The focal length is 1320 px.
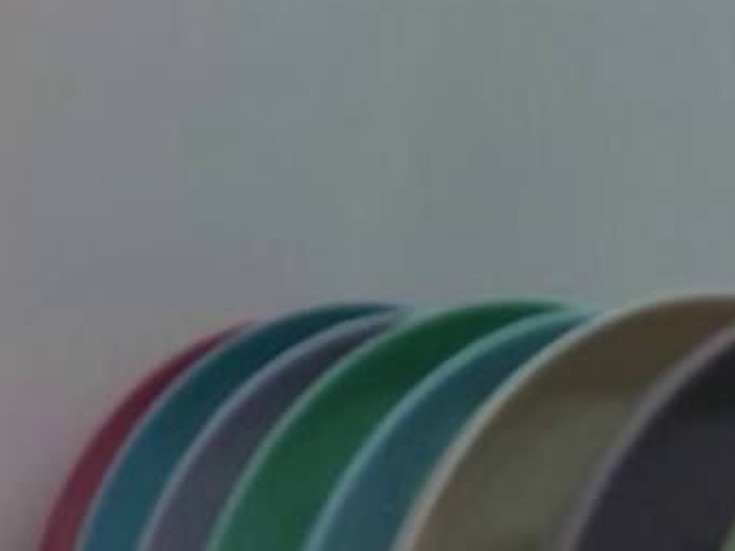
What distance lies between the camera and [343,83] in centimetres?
46.7

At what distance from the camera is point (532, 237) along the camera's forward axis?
0.49 m

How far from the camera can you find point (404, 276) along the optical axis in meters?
0.47

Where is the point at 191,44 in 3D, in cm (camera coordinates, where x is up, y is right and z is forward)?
(7.9, -6.0, 44.5)

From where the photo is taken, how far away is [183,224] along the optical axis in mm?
439

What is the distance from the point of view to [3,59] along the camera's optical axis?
16.39 inches

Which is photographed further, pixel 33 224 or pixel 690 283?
pixel 690 283

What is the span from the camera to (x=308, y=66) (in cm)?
46.3

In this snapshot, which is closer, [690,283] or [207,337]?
[207,337]

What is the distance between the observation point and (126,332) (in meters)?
0.43

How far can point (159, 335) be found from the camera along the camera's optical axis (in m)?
0.43

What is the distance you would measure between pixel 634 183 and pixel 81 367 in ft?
0.73

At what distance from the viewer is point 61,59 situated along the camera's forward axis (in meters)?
0.42

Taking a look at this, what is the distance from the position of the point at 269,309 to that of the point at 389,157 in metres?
0.07

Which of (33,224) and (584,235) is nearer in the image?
(33,224)

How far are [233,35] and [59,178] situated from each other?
3.12 inches

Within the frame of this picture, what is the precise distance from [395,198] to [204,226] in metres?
0.07

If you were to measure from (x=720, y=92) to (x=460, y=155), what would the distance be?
120 mm

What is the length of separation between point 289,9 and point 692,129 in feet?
0.56

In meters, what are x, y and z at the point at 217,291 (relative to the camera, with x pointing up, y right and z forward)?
(-0.005, -0.050, 0.441)

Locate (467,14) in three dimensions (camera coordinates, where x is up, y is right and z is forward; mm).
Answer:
(97, 37, 485)
